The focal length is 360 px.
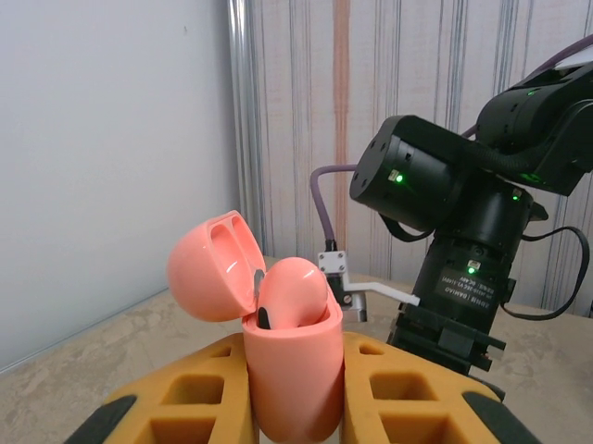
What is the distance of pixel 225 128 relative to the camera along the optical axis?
935mm

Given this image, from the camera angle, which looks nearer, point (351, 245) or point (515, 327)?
point (515, 327)

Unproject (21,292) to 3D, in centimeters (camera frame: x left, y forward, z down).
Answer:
(43.9, 57.9, 11.9)

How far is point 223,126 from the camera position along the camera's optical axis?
3.042ft

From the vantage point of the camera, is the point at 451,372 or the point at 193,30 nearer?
the point at 451,372

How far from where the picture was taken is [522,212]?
242 mm

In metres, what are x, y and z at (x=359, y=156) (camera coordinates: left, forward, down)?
(-0.143, 0.780, -0.136)

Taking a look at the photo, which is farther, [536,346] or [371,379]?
[536,346]

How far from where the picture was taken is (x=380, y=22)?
0.697 m

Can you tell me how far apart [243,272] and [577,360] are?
1.887 ft

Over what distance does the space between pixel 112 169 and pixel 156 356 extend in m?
0.370

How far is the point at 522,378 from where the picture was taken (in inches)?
17.45

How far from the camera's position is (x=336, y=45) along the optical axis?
2.462ft

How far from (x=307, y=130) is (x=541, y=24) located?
0.460 metres

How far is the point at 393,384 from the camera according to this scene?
0.070 metres

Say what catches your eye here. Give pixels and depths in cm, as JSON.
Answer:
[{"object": "open charging case", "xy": [287, 388], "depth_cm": 7.0}]

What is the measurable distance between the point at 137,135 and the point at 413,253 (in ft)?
2.033

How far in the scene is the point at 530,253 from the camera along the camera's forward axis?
2.145 feet
